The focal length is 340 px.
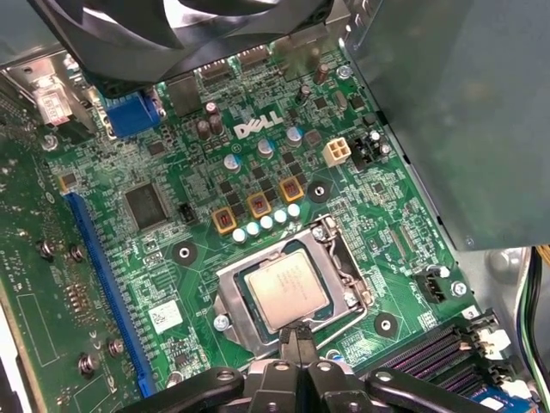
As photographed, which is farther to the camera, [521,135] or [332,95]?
[332,95]

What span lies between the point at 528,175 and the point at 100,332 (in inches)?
6.93

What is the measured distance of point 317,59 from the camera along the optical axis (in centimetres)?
18.6

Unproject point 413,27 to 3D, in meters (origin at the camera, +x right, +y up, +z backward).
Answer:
(0.062, 0.082, -0.151)

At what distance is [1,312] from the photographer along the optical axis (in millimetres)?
91

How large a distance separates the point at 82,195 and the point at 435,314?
19.0cm

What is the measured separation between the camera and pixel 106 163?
0.173 meters

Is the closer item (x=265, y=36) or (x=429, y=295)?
(x=265, y=36)

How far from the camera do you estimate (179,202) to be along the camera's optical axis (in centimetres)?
17.3

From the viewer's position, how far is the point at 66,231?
14.2 cm

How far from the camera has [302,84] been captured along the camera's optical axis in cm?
19.2

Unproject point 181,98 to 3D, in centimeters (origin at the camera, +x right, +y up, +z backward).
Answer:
(-4.6, 5.5, -16.7)

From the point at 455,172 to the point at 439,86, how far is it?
43mm

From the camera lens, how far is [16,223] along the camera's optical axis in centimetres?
11.0

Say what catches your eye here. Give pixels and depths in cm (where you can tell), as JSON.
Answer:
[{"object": "fan", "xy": [171, 26]}, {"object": "cpu", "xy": [287, 291], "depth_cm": 16.4}]

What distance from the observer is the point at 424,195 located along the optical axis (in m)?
0.189

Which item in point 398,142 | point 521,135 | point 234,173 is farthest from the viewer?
point 398,142

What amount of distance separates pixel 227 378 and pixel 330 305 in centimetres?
8.1
